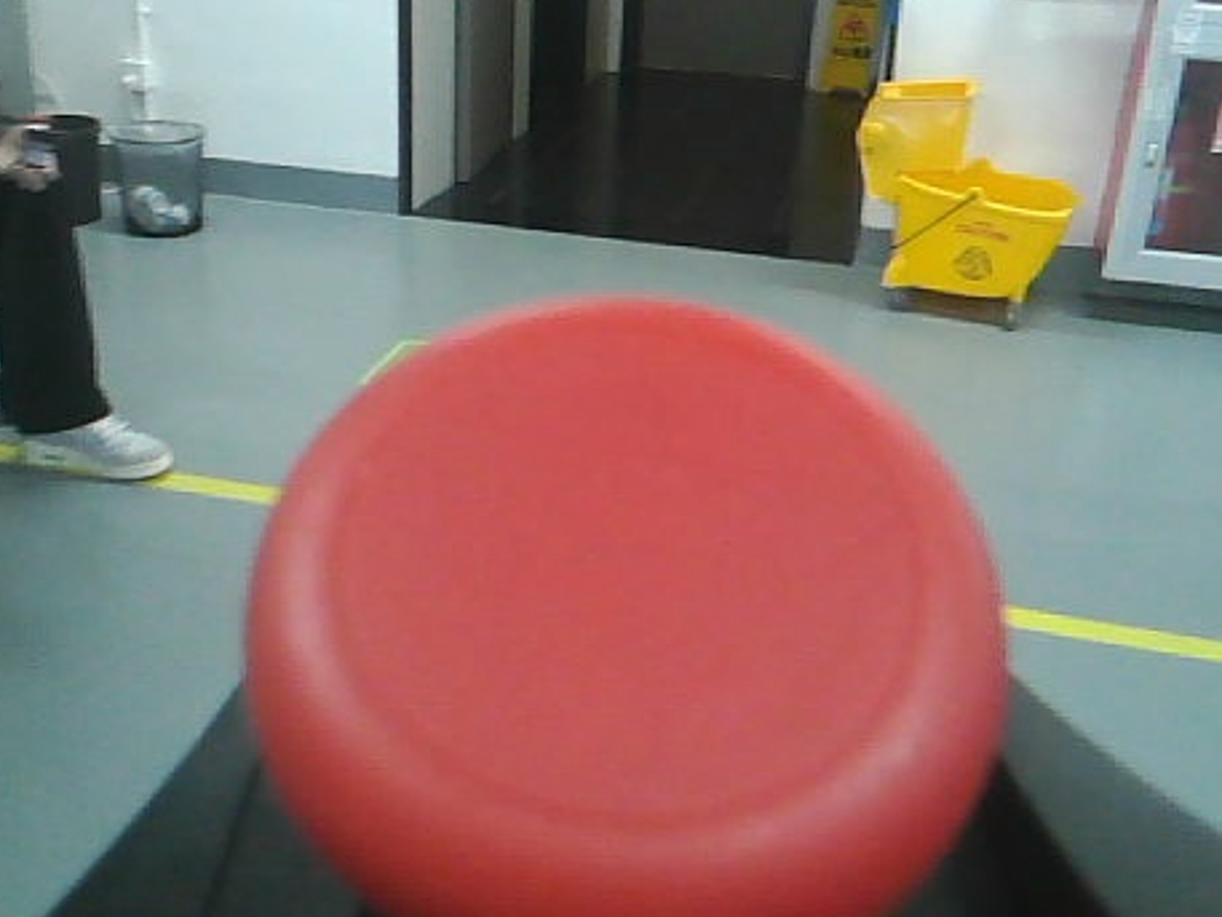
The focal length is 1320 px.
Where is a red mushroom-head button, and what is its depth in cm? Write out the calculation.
Location: (629, 632)
Opposite edges: (247, 646), (1004, 646)
Size in the image = 1004 - 247 = 757 px
True size: about 4.1 cm
Distance from the camera = focal length * true size / size in the image = 1320 * 4.1 / 757 = 7.1 cm
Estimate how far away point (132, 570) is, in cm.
202.5
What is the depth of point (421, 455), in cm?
7.9
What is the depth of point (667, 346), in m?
0.084
